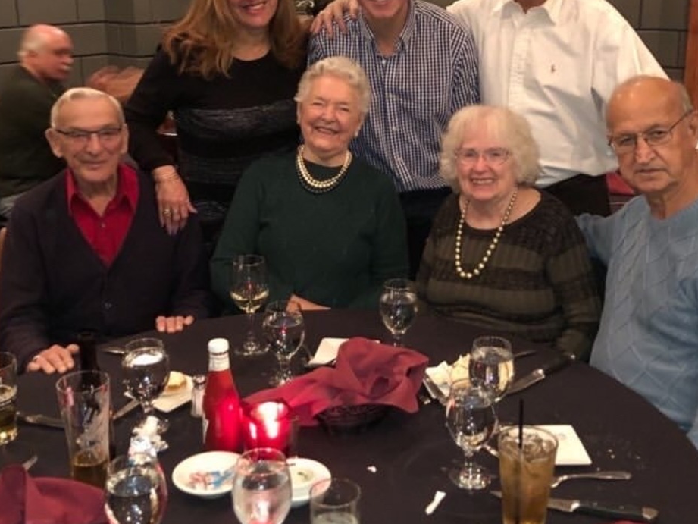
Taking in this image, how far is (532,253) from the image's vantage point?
6.86 feet

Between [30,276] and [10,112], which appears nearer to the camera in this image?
[30,276]

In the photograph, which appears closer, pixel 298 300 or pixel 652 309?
pixel 652 309

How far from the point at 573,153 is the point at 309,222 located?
0.81 meters

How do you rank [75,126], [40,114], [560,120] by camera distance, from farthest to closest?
[40,114], [560,120], [75,126]

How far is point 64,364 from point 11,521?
618 millimetres

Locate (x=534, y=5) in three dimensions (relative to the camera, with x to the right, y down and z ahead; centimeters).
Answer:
(52, -72, 257)

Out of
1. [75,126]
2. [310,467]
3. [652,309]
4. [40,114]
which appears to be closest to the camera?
[310,467]

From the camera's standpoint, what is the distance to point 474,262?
7.05 feet

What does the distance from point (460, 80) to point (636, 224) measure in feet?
2.88

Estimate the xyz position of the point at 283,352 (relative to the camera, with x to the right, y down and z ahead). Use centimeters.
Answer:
(-12, 17, 176)

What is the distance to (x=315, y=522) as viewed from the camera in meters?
1.20

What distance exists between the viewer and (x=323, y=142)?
2.31m

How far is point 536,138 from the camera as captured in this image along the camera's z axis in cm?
264

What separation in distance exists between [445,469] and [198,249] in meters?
1.15

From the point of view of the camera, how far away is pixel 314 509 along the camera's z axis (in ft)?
3.97

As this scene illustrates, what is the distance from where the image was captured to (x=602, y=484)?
1.37m

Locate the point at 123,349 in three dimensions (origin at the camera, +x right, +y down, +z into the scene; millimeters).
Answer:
(-439, 169, 1856)

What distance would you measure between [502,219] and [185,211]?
799mm

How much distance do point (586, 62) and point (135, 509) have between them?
6.02ft

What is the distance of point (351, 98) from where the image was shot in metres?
2.30

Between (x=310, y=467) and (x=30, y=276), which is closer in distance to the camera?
(x=310, y=467)

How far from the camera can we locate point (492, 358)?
5.14 ft
